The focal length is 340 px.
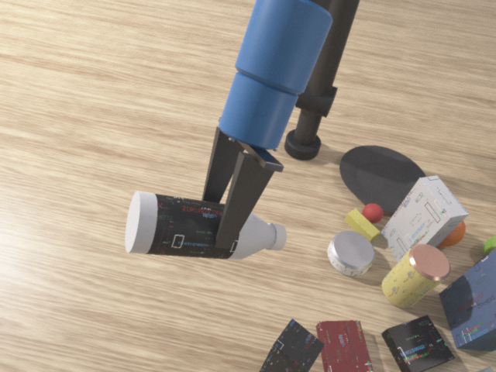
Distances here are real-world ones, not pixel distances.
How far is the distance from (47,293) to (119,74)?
0.668 metres

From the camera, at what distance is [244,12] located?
136.7cm

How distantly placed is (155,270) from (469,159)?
0.843m

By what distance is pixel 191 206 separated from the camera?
0.317 metres

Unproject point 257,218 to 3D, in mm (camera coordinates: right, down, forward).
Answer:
(10, 33, 356)

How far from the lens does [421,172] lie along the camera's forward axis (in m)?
0.835

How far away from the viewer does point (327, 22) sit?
0.860 feet

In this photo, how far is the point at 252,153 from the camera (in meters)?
0.282

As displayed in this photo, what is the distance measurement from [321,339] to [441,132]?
72.5 centimetres

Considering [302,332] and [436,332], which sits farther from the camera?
[436,332]

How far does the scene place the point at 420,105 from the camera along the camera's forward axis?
105.5 cm

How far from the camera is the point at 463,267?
689mm

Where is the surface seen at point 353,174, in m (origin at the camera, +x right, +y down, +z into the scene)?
(0.252, -0.027, 0.819)

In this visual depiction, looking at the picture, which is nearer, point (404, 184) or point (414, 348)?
point (414, 348)

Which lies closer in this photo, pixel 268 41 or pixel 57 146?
pixel 268 41

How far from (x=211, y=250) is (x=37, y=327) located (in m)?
0.403

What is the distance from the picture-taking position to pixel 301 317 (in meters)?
0.591

